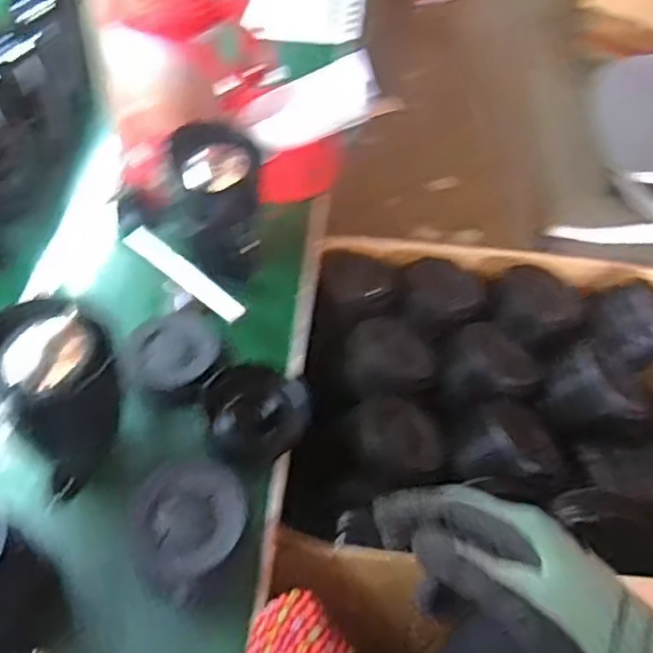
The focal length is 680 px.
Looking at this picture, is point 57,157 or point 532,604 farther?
point 57,157

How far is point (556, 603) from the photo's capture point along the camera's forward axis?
1.208 ft

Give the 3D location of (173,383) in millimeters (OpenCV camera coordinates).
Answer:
(-181, 66, 794)

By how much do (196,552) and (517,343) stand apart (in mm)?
536

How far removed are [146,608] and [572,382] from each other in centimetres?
60.9

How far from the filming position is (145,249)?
874mm

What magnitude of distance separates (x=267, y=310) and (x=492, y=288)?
0.327 m

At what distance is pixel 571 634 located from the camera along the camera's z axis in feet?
1.193

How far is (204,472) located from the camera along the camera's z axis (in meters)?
0.687

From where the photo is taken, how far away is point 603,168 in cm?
231.7

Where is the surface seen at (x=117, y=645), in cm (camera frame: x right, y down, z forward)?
(-19.4, 29.2, 63.8)

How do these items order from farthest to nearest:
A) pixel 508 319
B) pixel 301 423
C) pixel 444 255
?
pixel 444 255 → pixel 508 319 → pixel 301 423

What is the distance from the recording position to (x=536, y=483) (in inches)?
32.91

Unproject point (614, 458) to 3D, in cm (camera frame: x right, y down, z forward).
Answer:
(36.7, 16.5, 93.2)

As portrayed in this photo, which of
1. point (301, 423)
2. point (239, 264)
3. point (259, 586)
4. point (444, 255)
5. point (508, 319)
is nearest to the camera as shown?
point (259, 586)

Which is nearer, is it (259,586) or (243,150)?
(259,586)

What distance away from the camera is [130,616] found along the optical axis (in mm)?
653

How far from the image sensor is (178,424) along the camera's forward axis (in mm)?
766

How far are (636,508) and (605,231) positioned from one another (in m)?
1.672

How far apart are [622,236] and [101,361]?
6.180 ft

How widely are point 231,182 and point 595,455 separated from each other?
58.1cm

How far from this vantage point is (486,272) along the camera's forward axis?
1066mm

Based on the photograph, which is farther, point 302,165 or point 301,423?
point 302,165
